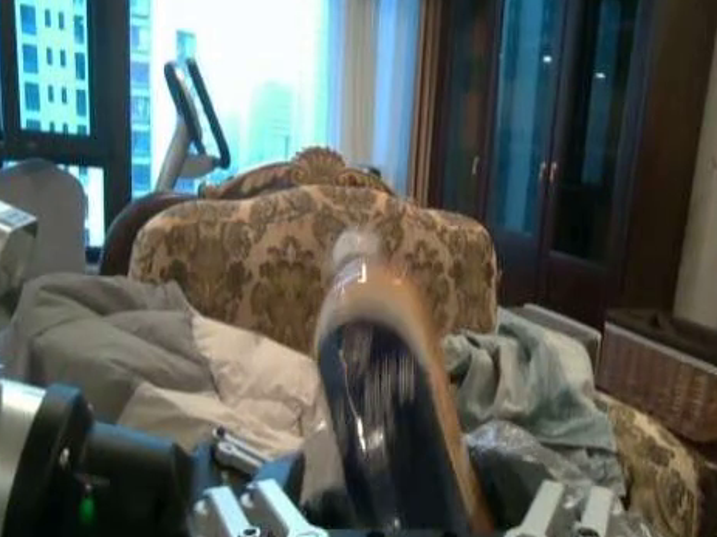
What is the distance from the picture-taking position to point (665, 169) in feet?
7.052

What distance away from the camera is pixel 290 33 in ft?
10.120

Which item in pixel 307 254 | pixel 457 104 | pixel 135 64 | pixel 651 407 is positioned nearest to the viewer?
pixel 307 254

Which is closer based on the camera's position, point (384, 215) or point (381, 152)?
point (384, 215)

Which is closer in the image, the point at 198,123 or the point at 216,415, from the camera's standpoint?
the point at 216,415

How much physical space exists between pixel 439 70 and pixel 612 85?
1.294 metres

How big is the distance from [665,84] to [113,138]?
2629mm

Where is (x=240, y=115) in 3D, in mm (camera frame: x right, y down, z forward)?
(-698, -685, 3060)

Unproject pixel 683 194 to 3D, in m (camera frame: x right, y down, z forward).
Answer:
(1.472, -0.253, 2.225)

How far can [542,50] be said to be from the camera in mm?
2556

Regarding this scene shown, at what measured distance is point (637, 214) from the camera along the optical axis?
2122 millimetres

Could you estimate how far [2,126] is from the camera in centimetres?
247.4

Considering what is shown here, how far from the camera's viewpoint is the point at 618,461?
0.962 metres

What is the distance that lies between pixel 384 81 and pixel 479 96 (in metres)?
0.652

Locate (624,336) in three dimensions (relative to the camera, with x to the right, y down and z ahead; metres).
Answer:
(0.910, 0.173, 1.667)

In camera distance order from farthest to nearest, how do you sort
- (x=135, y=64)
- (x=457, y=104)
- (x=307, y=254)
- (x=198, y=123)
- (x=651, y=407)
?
(x=457, y=104)
(x=135, y=64)
(x=198, y=123)
(x=651, y=407)
(x=307, y=254)

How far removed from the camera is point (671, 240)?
223.7 centimetres

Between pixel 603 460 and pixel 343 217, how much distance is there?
2.370 ft

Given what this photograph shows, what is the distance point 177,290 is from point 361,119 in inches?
98.02

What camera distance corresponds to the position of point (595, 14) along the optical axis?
2.271 m

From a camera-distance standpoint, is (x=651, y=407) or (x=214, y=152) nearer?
(x=651, y=407)

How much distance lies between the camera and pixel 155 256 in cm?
105.8

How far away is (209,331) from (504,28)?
2414mm
